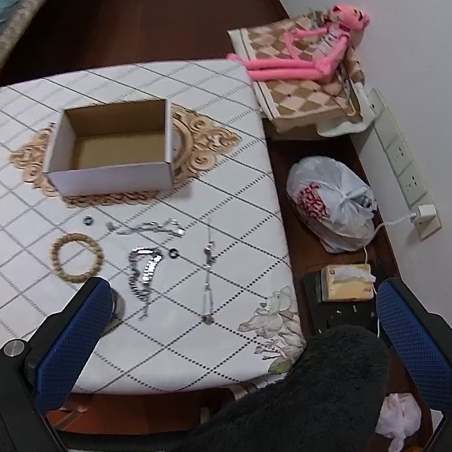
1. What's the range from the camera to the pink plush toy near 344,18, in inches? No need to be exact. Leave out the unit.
31
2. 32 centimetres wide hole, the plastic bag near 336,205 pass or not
Yes
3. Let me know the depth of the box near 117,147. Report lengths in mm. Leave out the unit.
479
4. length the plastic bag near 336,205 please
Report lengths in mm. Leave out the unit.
313
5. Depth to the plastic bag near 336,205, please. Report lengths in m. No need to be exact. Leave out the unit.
0.78
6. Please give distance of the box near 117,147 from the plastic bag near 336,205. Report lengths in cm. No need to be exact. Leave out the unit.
54
